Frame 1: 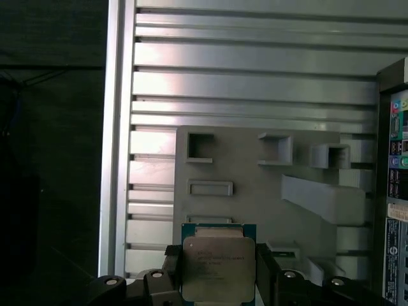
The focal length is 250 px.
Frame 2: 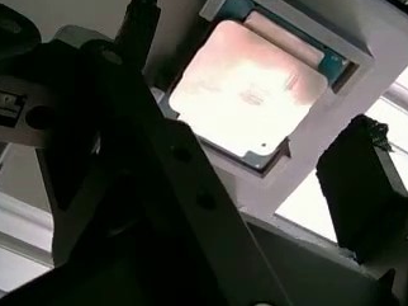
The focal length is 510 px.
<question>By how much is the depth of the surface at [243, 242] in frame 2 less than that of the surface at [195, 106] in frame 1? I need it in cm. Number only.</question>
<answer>26.7</answer>
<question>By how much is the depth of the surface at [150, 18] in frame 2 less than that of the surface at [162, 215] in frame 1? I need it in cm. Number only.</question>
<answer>20.6</answer>
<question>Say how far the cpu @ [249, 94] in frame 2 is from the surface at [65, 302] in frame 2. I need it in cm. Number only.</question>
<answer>11.5</answer>
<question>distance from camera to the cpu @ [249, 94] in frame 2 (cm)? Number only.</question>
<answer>16.8</answer>
